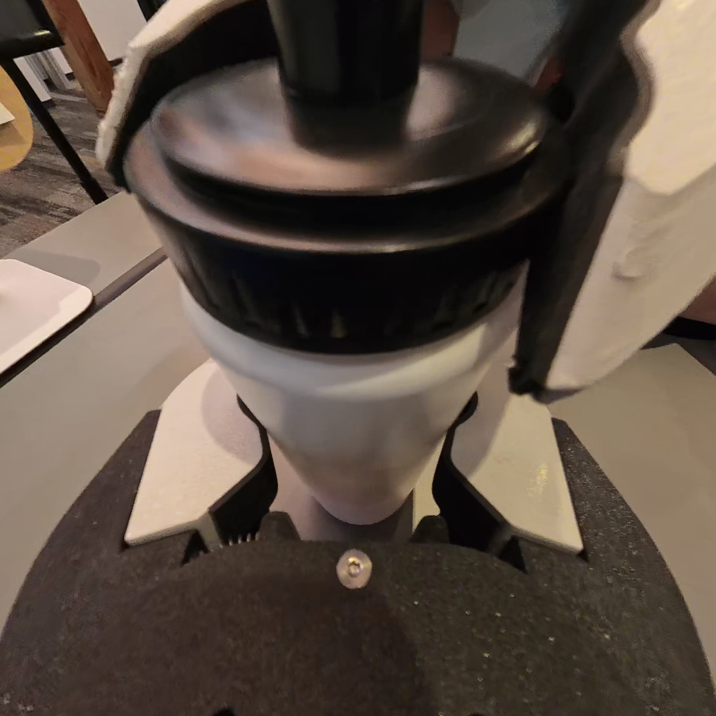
The estimated depth of the point at <116, 402> from the camera is 9.6 inches.
Taking the black ribbed lid located at <341, 279> as the reference, the grey table located at <97, 407> is farther away by 8.2 inches.
The point at <23, 165> is at a depth of 82.6 inches.
Of the point at <12, 134> and the white bottle located at <348, 426>, the lower depth value goes to the white bottle located at <348, 426>.
The picture puts the point at <125, 149> at a depth of 2.2 inches.
Along the camera's viewing axis, the point at <645, 225> is 1.2 inches out.
Between the grey table located at <97, 407> and the black ribbed lid located at <341, 279>, the distance is 11.7 inches.
Checking the point at <372, 79> against the point at <372, 496>, the one with less depth is the point at <372, 79>.
